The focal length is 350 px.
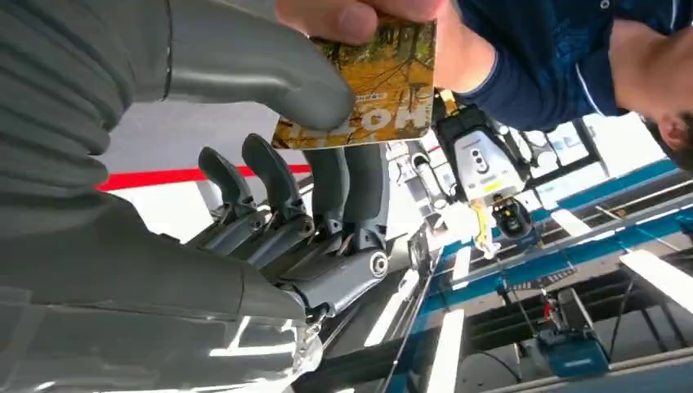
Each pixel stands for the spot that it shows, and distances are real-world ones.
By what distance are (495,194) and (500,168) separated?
0.141m

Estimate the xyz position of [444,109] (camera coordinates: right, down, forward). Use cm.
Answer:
(53.5, -49.0, 193.0)

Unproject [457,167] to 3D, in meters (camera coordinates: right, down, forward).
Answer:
(0.585, -0.167, 1.879)

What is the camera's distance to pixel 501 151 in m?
1.823

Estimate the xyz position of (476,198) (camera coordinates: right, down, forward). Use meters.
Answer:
(0.686, -0.002, 1.866)

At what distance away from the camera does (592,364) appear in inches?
66.94

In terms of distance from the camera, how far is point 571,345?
1771 millimetres

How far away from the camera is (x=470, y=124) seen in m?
1.881

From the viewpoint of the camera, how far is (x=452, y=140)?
74.49 inches

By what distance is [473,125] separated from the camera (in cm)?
187.7

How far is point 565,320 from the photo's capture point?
1842 millimetres

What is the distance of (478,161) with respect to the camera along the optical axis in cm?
184.7

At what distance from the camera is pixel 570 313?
6.048 ft
